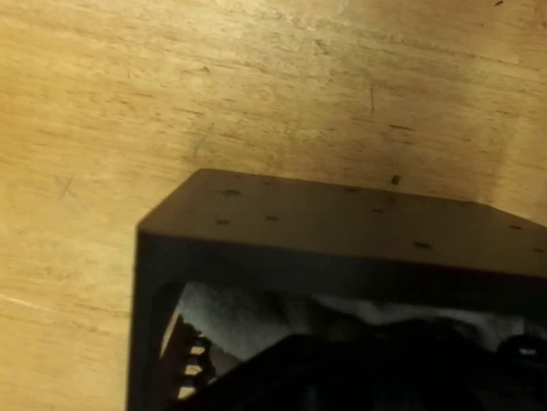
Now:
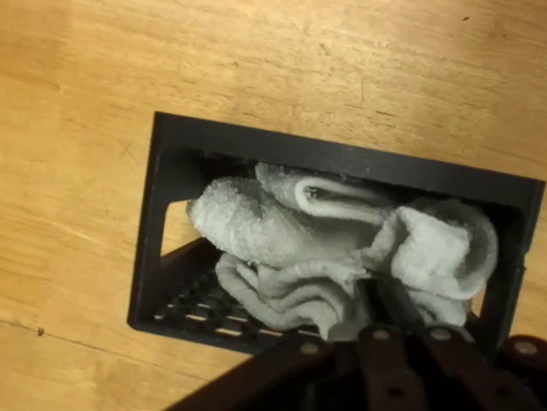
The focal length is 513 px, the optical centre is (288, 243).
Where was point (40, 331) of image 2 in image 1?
out of view
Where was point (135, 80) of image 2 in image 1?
[69, 96]
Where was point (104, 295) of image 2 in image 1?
[57, 371]
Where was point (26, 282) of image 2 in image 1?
out of view
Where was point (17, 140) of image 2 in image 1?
out of view
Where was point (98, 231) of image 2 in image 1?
[39, 294]
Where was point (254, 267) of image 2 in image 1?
hidden
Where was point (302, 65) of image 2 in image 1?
[294, 69]
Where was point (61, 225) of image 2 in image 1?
out of view
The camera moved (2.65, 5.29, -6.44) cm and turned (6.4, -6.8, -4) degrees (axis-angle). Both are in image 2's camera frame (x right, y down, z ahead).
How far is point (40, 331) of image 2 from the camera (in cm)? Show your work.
Match in image 1: out of view, so can't triangulate
Estimated depth ≈ 33.2 cm
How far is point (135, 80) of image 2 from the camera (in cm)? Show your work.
Match in image 1: (69, 96)
Lens distortion: small
Corrected for the turn = (69, 96) rotated by (-6.4, 6.8, 4) degrees = (150, 149)
Parallax in y = 149 - 80 = 69 px
Pixels from centre = 149 - 243 = -94 px
Depth = (focal length × move down - pixels from centre × move ahead) / parallax = (513 × 5.29 - (-94) × (-6.44)) / 69 = (2713.77 - 605.36) / 69 = 2108.41 / 69 = 30.6 cm
